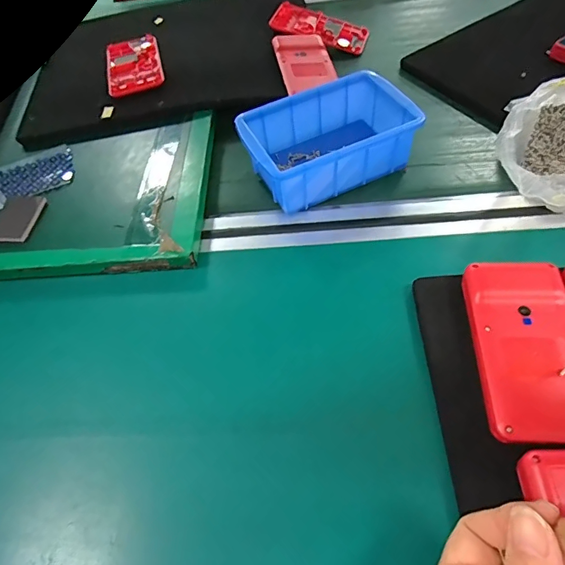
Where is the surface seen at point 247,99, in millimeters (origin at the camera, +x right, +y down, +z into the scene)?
(-38, -198, 449)

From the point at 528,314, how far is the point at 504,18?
1.478 feet

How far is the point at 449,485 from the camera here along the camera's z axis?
9.62 inches

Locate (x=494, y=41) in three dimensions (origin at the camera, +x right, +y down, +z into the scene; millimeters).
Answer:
(277, -314, 540)

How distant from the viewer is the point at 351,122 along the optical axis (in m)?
0.436

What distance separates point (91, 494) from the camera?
27.0cm

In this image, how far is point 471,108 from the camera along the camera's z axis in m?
0.431

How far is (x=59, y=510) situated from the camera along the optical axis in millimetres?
263

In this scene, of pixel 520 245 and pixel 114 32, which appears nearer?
pixel 520 245

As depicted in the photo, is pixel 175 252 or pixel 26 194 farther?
pixel 26 194

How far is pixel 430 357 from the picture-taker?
0.935 ft

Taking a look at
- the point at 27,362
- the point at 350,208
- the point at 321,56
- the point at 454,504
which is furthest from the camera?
the point at 321,56

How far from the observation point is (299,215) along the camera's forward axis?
0.375 metres

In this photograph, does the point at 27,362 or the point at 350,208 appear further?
the point at 350,208

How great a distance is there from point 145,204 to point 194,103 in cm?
14.3

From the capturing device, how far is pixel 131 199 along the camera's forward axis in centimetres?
38.5

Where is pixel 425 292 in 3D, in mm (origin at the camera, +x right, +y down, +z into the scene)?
(105, 8, 304)

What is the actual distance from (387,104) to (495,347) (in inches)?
9.73

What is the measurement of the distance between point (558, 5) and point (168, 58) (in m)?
0.518

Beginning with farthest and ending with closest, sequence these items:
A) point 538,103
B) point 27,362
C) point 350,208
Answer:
point 350,208 → point 27,362 → point 538,103

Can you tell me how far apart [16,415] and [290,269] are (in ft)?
0.760

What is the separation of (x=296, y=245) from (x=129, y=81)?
287mm

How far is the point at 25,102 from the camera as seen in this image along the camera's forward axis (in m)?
0.479
